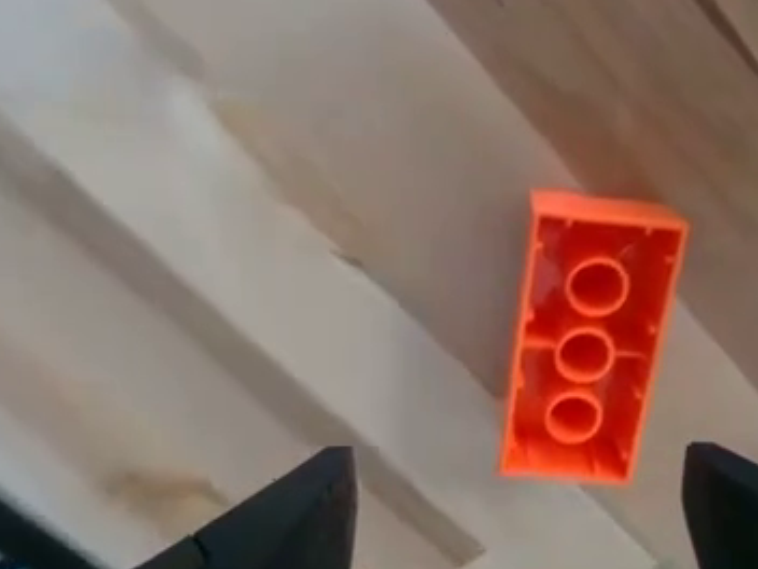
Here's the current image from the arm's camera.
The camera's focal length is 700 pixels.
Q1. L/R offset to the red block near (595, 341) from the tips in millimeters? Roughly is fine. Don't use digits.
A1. Nineteen millimetres to the right.

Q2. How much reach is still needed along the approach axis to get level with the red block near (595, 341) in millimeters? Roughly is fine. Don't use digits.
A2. Fifty-three millimetres.

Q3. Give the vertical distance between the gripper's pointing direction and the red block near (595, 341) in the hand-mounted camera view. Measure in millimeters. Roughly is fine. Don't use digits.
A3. Three millimetres up.

